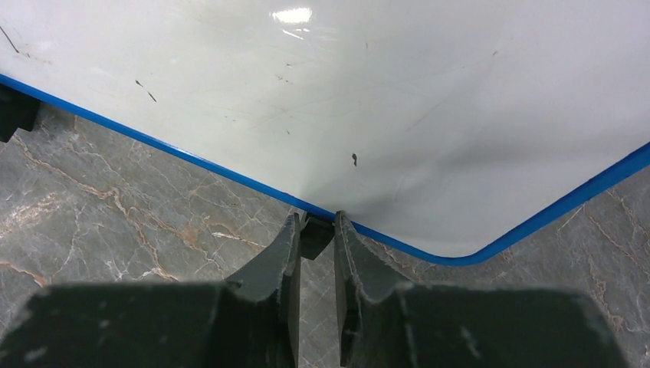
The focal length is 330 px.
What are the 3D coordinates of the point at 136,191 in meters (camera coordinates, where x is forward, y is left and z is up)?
(0.175, 0.100, -0.003)

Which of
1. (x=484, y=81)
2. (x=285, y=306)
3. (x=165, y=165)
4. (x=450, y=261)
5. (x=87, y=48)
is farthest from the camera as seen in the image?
(x=165, y=165)

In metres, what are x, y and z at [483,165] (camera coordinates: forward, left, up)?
(0.111, -0.054, 0.007)

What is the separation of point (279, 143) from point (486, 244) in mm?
95

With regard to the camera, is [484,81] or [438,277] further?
[438,277]

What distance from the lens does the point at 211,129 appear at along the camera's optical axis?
132 mm

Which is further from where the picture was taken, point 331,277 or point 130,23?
point 331,277

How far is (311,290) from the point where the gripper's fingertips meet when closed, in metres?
0.054

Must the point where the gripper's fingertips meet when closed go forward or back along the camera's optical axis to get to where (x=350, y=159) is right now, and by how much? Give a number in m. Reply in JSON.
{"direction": "back", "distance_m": 0.025}

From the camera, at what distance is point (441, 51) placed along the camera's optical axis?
9.1 centimetres

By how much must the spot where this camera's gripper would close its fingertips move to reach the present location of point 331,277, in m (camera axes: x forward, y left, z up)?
(0.032, -0.006, -0.034)

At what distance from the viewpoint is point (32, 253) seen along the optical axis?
180 mm

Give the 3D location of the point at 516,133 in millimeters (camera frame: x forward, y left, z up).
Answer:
(100, -59, 16)

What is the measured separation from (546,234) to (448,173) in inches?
4.05

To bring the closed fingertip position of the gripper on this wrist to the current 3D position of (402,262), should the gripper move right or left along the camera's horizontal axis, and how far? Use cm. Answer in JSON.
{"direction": "right", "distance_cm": 4.5}

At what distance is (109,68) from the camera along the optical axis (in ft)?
0.405

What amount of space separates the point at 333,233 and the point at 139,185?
0.108 metres

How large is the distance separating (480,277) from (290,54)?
0.155 m

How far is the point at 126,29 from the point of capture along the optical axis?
0.111 meters

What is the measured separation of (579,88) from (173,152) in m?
0.147

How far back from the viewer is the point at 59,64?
12.7cm

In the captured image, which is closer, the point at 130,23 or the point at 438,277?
the point at 130,23

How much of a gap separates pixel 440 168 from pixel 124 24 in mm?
118

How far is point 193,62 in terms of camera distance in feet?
0.371

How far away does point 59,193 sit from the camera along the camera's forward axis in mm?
176

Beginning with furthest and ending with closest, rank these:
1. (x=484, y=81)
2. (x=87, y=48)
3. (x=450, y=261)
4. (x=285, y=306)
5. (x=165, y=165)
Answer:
1. (x=165, y=165)
2. (x=450, y=261)
3. (x=87, y=48)
4. (x=484, y=81)
5. (x=285, y=306)

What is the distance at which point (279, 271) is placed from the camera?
0.270 feet
